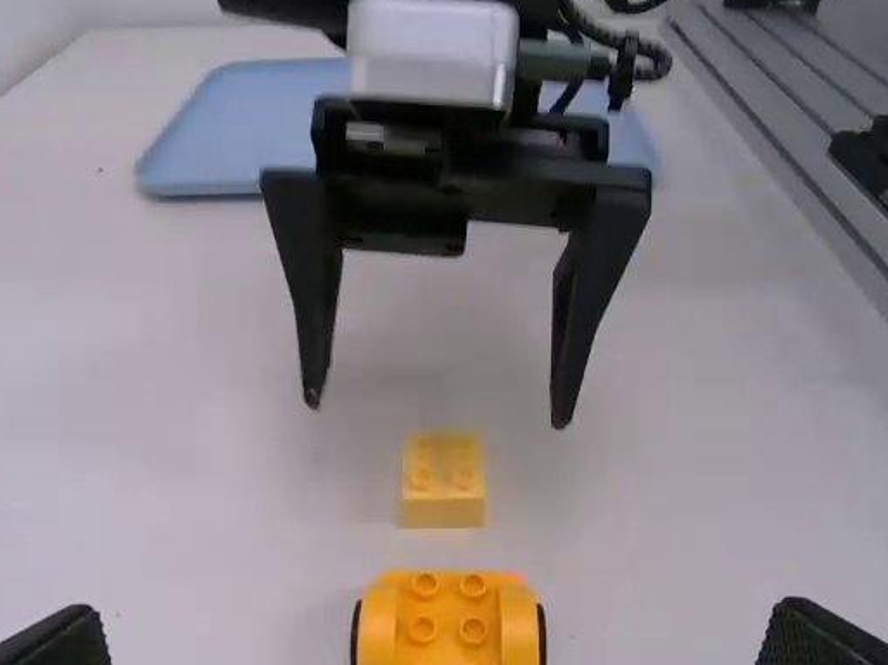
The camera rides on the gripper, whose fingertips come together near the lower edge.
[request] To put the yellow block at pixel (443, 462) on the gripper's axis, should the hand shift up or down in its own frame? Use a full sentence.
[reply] For pointing at the yellow block at pixel (443, 462), the required vertical shift in gripper coordinates is down.
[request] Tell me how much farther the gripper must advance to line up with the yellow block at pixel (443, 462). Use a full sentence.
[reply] Measured along the approach axis, the fingertips are short of the yellow block at pixel (443, 462) by 162 millimeters.
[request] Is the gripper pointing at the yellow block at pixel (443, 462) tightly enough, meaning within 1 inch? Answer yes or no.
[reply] No
